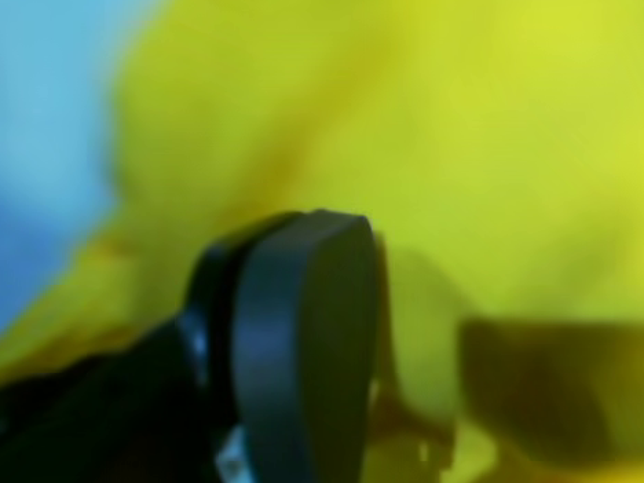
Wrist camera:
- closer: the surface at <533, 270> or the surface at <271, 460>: the surface at <271, 460>
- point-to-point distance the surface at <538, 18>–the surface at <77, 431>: 5.6 in
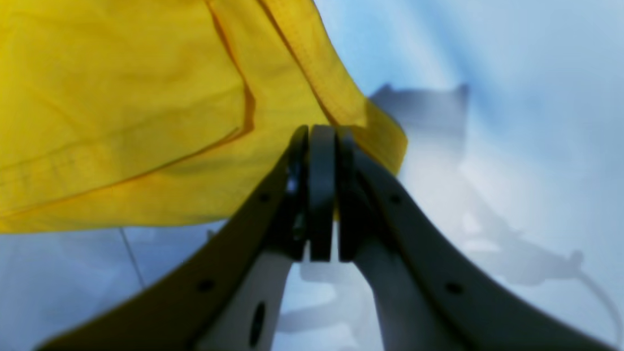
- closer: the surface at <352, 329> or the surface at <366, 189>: the surface at <366, 189>
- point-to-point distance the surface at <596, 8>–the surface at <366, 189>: 5.8 in
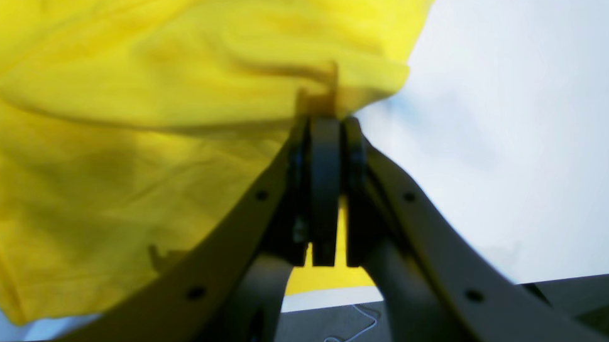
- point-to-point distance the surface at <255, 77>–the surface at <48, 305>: 5.6 in
